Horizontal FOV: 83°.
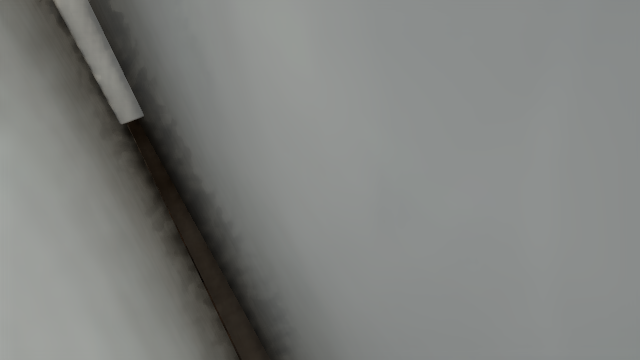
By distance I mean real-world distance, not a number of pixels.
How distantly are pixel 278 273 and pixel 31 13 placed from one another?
1.730ft

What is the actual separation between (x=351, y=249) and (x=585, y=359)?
8.1cm

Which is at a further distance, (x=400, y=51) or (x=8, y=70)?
(x=8, y=70)

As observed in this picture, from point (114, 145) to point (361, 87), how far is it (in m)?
0.81

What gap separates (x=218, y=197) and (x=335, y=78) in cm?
37.8

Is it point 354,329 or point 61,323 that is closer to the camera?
point 61,323

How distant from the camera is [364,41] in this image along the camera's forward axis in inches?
3.02

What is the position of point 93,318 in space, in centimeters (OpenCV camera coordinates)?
(-10.2, 6.2, 16.4)

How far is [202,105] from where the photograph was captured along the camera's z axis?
0.27 meters

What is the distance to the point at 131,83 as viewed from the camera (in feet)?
3.62

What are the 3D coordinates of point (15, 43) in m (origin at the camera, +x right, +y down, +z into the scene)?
(-0.252, -0.113, 0.302)

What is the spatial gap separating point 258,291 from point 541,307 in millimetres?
515

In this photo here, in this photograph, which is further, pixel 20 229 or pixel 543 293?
pixel 20 229

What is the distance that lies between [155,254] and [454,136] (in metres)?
0.52

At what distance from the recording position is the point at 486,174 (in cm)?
6.4

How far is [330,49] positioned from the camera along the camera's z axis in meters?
0.09

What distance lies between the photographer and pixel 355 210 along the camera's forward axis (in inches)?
4.65

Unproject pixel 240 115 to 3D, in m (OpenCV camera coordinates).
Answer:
(-0.041, -0.033, 0.188)

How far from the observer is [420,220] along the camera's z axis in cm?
8.8

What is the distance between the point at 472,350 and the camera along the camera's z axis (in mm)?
94

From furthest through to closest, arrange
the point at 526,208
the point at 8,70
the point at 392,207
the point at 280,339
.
the point at 280,339
the point at 8,70
the point at 392,207
the point at 526,208

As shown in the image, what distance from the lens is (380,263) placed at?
120mm

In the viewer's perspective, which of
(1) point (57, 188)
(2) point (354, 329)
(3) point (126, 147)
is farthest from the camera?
(3) point (126, 147)
